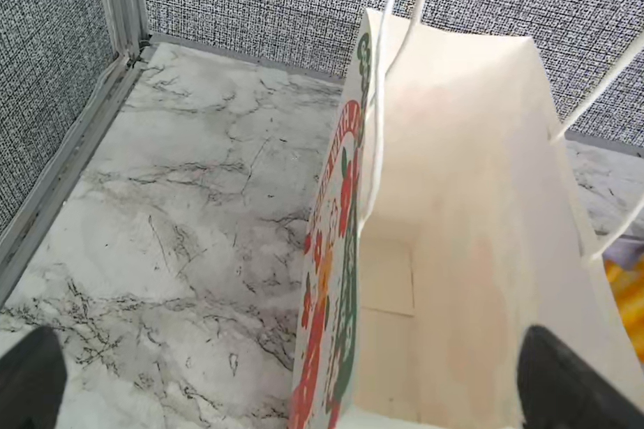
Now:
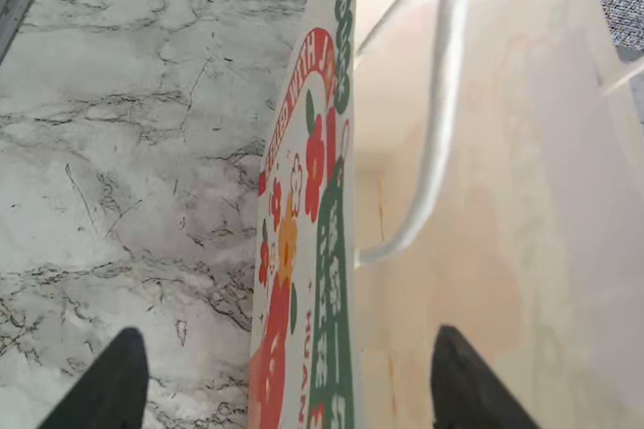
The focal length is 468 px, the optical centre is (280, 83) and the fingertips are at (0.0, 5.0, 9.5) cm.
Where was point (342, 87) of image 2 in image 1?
[363, 133]
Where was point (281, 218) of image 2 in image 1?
[321, 258]
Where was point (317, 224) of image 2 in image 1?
[346, 244]
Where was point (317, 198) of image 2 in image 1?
[346, 224]
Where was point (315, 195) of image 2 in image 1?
[345, 222]
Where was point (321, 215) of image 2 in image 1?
[348, 237]
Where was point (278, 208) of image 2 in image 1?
[319, 252]
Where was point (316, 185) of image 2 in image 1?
[346, 214]
